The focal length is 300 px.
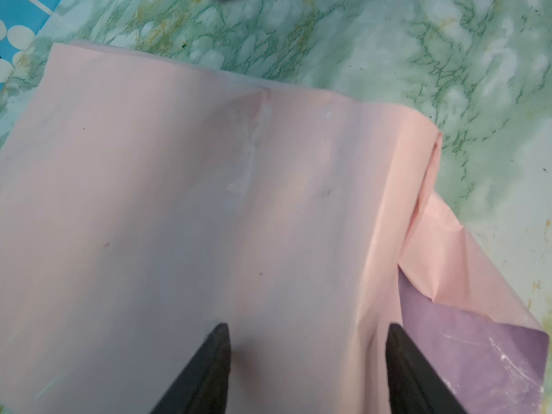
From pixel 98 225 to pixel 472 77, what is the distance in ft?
0.647

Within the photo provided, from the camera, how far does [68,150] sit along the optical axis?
0.140 meters

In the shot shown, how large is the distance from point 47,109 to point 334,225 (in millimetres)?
152

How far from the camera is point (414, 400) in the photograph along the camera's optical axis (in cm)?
7.3

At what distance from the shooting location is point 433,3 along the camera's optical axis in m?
0.167

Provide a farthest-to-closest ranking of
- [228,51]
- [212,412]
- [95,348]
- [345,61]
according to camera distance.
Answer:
[228,51], [345,61], [95,348], [212,412]

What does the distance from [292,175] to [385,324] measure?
49 mm

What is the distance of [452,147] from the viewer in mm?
152

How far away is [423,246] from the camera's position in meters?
0.147

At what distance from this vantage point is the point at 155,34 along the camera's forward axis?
0.843 feet

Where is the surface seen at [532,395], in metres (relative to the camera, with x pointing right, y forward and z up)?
(0.109, 0.127, -0.074)

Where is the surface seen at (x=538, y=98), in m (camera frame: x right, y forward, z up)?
(0.137, 0.138, 0.052)

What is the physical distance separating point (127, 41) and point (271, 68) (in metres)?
0.152

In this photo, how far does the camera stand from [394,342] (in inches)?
3.46

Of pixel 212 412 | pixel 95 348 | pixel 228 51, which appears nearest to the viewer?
pixel 212 412

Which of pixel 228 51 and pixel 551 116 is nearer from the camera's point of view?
pixel 551 116

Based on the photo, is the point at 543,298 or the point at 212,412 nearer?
the point at 212,412

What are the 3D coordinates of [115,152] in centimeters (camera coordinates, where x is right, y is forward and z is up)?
(-6.6, 13.0, 2.2)

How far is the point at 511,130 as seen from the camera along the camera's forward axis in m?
0.141

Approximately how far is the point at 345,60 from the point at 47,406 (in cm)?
20.9

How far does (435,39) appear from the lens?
163 millimetres

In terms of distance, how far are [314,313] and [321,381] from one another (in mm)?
16

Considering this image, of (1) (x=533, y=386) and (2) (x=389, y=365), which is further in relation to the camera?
(1) (x=533, y=386)
